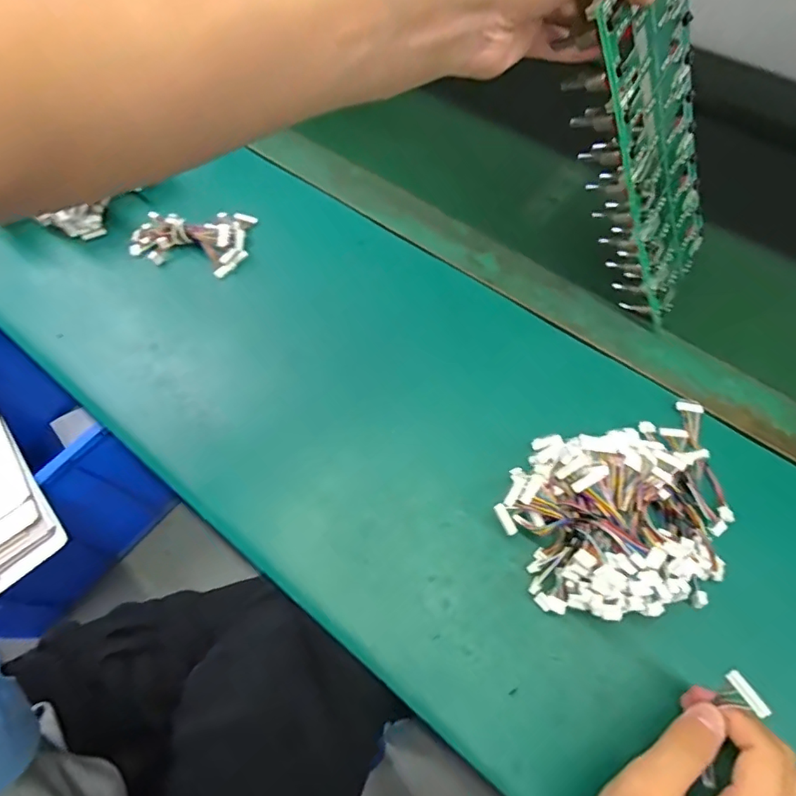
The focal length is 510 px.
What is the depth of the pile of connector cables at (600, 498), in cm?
35.1
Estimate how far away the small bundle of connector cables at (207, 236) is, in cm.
50.4
